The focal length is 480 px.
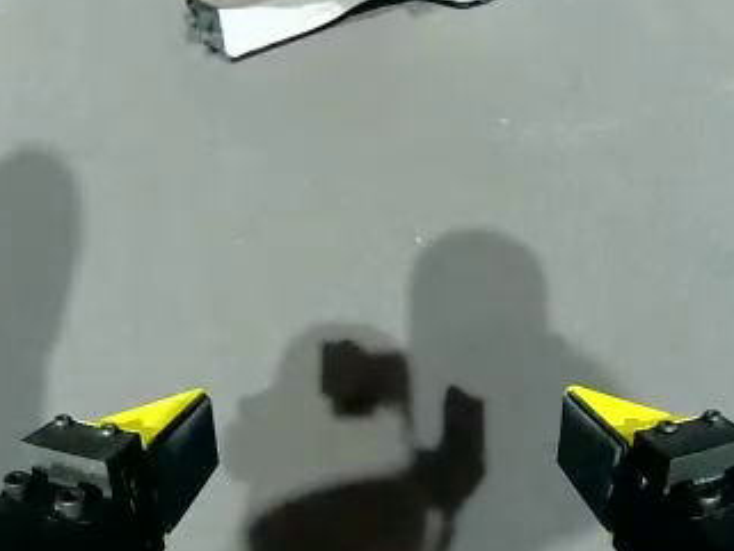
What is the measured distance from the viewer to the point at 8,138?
28.6cm

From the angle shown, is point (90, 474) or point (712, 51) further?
point (712, 51)

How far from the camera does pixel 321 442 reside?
0.814 ft

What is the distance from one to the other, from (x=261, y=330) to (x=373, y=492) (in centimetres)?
10.7

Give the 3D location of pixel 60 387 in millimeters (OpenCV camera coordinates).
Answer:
(-195, 76, 260)

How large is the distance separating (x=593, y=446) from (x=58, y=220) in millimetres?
320

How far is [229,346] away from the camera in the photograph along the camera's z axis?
258 mm

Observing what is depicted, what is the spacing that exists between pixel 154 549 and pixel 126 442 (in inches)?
1.00

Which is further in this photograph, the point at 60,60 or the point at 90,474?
the point at 60,60

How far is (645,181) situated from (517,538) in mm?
221

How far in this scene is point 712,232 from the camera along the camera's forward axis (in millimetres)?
247

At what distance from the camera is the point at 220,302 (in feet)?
0.855

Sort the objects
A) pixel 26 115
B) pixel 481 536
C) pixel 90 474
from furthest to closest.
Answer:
pixel 26 115
pixel 481 536
pixel 90 474

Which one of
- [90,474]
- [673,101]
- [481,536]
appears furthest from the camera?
[673,101]

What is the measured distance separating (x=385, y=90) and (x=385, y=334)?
5.55 inches

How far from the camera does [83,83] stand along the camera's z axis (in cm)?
28.6

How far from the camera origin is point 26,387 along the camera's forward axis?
261 mm

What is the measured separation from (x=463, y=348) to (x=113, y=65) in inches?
11.71

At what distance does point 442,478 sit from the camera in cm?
24.2

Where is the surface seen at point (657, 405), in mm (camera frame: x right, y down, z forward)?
(166, 80, 238)

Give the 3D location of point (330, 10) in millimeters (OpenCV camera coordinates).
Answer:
(-24, -162, 267)

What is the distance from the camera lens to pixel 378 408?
0.816 feet

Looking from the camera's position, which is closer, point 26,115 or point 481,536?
point 481,536
